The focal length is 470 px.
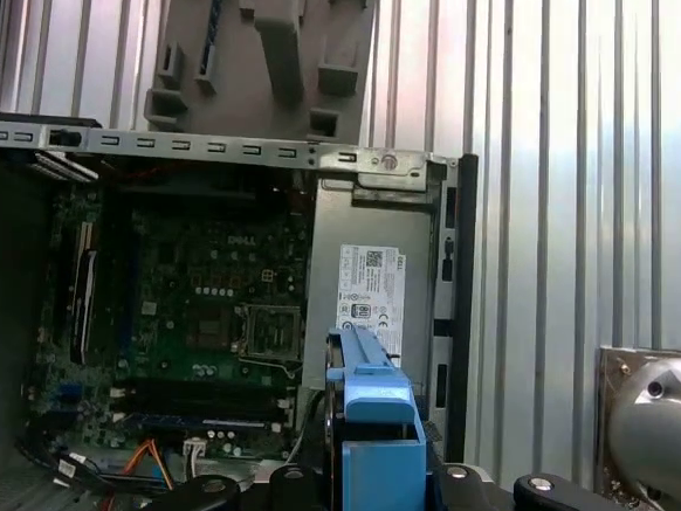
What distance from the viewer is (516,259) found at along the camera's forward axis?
18.46 inches

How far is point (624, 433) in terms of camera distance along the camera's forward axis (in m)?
0.427

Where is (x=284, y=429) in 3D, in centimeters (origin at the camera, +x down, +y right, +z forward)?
(16.0, -5.1, 42.2)

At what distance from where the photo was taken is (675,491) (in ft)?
1.264

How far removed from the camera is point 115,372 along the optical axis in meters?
0.422

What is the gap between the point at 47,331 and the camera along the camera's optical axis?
0.422m

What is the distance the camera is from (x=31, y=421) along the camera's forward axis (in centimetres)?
40.7

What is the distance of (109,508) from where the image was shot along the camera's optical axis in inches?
14.28

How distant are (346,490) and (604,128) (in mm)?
504

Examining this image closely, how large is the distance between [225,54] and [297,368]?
0.319 meters

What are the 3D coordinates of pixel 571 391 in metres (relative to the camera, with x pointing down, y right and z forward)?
(0.135, 0.230, 0.457)

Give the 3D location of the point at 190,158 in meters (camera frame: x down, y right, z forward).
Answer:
(-0.060, -0.093, 0.287)

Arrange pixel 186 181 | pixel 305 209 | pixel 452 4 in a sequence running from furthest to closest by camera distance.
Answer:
pixel 452 4
pixel 305 209
pixel 186 181

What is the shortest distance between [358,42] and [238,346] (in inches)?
12.86

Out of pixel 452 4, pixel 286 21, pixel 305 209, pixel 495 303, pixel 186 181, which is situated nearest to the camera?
pixel 186 181

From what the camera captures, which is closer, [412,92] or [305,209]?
[305,209]

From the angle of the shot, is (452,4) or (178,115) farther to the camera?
(452,4)

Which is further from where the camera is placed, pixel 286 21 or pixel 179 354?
pixel 179 354

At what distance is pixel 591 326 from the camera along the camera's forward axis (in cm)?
46.5

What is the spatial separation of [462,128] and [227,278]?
28.2 cm

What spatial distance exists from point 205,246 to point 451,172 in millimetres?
245

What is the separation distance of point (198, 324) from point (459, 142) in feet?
1.035

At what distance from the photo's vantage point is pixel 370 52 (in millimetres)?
480
